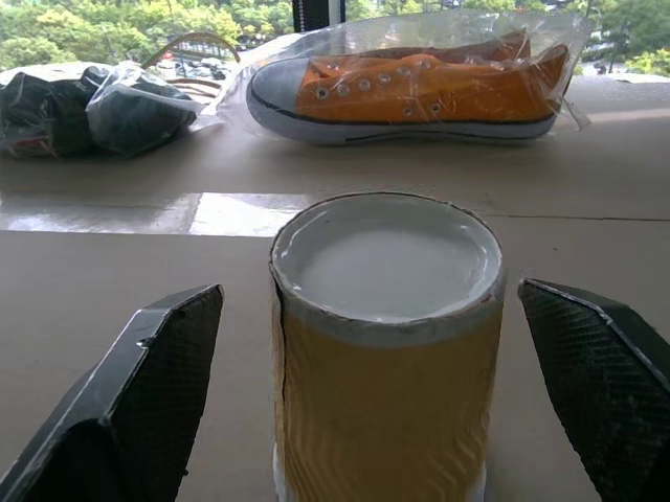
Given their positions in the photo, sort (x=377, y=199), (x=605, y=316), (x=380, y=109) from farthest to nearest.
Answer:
(x=380, y=109) → (x=377, y=199) → (x=605, y=316)

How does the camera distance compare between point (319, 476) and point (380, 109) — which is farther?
point (380, 109)

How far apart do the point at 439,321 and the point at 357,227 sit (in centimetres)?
3.4

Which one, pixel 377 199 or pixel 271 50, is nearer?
pixel 377 199

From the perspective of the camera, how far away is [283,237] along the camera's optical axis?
9.2 centimetres

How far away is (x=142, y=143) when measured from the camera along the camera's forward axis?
364 millimetres

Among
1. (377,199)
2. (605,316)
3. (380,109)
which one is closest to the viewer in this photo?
(605,316)

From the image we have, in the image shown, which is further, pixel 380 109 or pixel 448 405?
pixel 380 109

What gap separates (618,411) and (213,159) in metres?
0.372

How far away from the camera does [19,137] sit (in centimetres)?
36.2

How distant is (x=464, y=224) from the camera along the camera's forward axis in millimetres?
95

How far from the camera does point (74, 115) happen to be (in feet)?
1.177

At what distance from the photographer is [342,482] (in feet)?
0.285

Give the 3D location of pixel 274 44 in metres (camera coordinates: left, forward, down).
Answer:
(0.053, 0.396, -0.202)

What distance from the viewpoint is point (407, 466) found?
83 millimetres

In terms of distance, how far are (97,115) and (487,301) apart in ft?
1.246

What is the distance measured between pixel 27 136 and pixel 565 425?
442mm

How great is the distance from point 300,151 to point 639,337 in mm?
349

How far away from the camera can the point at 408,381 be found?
75mm

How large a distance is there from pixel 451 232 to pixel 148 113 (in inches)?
13.40

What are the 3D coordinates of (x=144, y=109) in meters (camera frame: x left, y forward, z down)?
(0.160, 0.354, -0.125)

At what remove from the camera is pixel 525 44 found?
35.0cm

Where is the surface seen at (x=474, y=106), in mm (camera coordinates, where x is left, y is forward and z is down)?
(-118, 333, -119)
